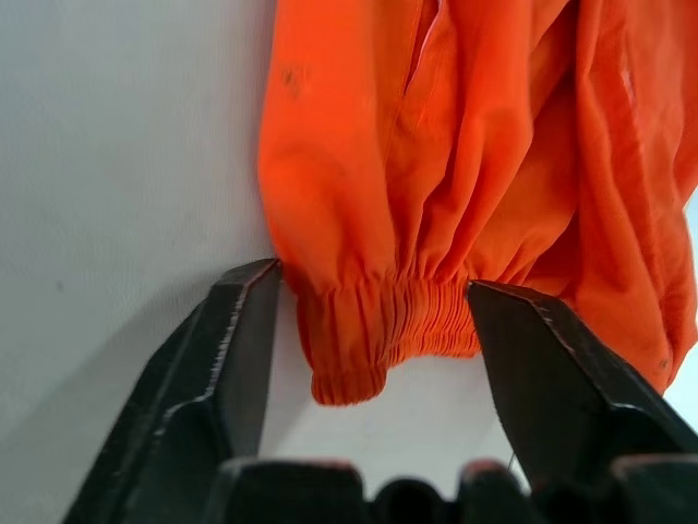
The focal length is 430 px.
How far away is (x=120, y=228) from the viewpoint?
0.084 metres

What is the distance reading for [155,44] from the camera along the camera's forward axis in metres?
0.082

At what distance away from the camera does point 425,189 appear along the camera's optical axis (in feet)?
0.357

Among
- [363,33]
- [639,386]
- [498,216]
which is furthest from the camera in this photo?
[498,216]

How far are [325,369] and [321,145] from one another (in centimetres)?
5.2

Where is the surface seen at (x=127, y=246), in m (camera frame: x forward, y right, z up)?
(0.086, -0.043, 0.003)

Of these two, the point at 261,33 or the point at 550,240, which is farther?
the point at 550,240

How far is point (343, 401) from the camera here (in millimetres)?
106

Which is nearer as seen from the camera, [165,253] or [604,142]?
[165,253]

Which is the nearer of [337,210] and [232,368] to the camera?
[232,368]

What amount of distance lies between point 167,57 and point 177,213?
0.030 metres

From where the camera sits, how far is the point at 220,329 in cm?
6.8

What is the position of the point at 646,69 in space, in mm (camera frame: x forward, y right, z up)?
(132, 93, 59)

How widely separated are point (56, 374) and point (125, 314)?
17mm

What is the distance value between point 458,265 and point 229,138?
0.068 m

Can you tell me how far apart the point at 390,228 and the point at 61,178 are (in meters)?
0.067

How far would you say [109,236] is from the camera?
0.084 meters

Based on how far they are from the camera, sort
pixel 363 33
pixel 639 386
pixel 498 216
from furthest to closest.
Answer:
1. pixel 498 216
2. pixel 363 33
3. pixel 639 386

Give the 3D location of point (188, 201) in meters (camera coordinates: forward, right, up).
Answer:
(0.091, -0.033, 0.013)

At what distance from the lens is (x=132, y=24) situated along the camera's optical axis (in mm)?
80

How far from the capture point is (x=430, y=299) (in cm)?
11.7

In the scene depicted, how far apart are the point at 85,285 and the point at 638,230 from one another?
159mm

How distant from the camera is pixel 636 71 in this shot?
129 millimetres
